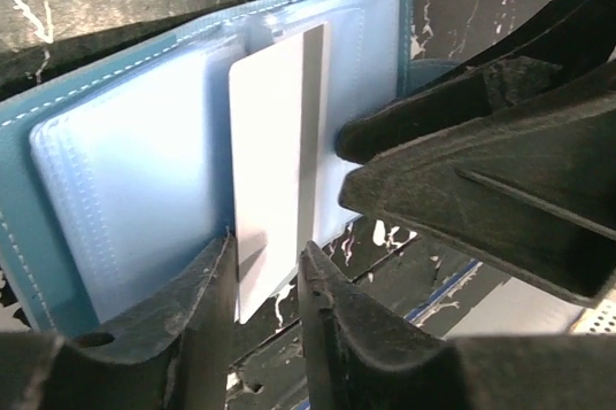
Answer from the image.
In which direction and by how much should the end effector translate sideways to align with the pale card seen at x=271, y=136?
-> Right: 0.2 centimetres
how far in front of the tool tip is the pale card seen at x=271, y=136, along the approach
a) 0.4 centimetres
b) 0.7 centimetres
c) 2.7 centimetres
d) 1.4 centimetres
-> c
